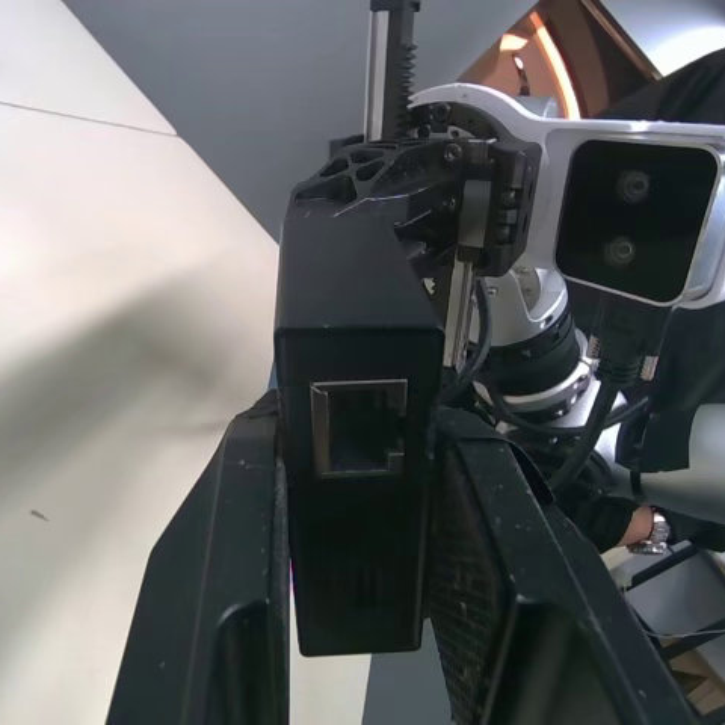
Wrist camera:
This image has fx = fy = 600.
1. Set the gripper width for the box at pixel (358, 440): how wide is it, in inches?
0.7 in
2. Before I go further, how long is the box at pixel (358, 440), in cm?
7.1 cm
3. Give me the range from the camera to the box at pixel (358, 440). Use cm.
7.5 cm
